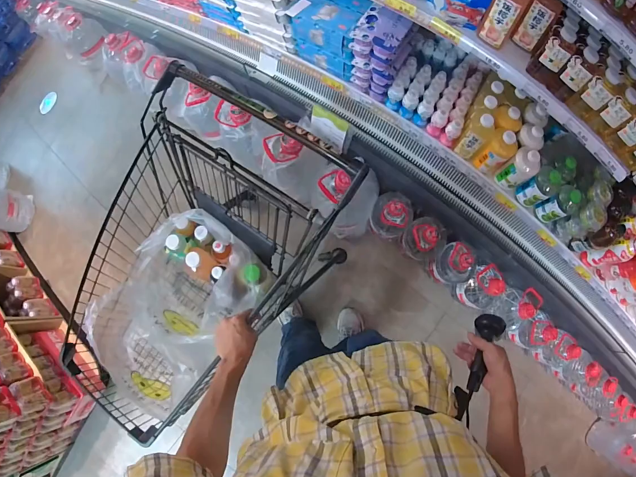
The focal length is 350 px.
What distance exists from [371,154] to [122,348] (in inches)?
42.12

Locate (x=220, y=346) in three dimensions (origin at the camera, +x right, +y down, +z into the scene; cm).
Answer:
(-18.7, 20.9, 62.8)

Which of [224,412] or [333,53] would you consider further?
[333,53]

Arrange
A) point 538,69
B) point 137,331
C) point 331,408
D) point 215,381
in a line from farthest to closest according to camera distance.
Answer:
point 137,331 > point 538,69 > point 215,381 > point 331,408

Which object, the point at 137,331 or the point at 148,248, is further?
the point at 137,331

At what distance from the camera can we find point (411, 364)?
21.86 inches

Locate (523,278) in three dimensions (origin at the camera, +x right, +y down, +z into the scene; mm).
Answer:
(759, 144, 1105)

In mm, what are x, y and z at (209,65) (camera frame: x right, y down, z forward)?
(-445, -721, 1256)

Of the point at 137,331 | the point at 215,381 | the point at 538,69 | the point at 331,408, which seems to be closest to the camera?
the point at 331,408

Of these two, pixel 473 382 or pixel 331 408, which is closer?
pixel 331 408

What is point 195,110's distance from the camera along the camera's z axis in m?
1.195

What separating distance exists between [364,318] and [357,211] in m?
0.439

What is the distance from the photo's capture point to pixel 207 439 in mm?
420

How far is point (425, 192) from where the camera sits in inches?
46.39

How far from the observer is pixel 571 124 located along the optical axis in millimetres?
680

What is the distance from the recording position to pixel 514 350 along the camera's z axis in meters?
1.291

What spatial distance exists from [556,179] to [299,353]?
885 millimetres

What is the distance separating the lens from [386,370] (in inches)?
21.26

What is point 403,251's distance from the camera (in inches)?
52.73

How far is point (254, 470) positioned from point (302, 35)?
1152 millimetres

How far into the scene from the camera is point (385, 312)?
138.8cm

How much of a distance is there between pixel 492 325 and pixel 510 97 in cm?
76.6

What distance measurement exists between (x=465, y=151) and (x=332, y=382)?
0.840 meters
